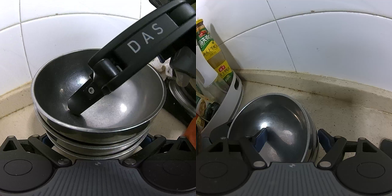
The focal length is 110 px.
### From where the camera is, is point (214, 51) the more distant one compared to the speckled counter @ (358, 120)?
yes

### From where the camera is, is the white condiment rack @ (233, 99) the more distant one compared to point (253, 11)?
yes

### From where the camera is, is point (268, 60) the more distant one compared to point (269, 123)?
yes

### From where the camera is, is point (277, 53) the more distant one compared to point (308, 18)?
yes

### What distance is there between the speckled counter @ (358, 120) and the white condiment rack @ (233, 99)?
31.0 cm

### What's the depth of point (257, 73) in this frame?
31.7 cm

